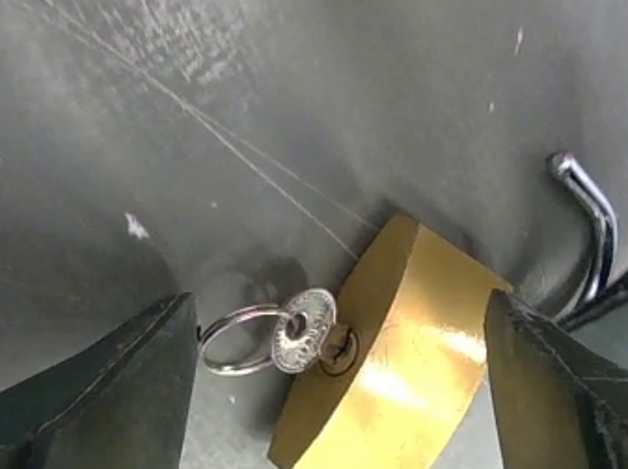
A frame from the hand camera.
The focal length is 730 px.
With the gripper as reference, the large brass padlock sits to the right.
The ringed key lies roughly 2 cm from the fingertips.
